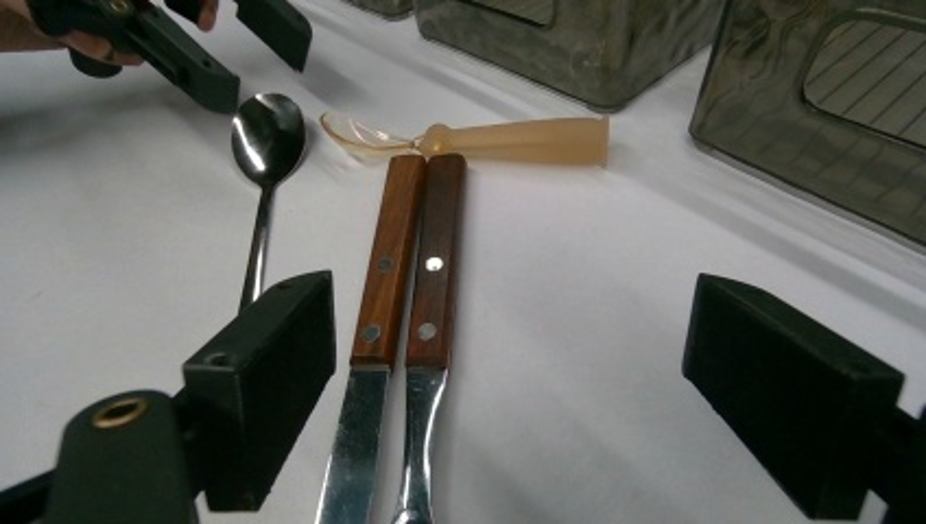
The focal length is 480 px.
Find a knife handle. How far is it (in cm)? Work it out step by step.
Position in the image: (394, 241)
Edge pixels: (369, 258), (410, 266)
Span in the image = sqrt((410 - 369)**2 + (266 - 258)**2) = 42 px
True span ~ 1.5 cm
Distance = focal length * true span / span in the image = 480 * 1.5 / 42 = 17.1 cm
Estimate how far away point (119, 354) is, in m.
0.17
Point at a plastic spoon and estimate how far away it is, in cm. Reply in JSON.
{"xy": [558, 140], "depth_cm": 19.3}
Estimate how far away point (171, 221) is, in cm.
21.4
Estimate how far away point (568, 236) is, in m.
0.17
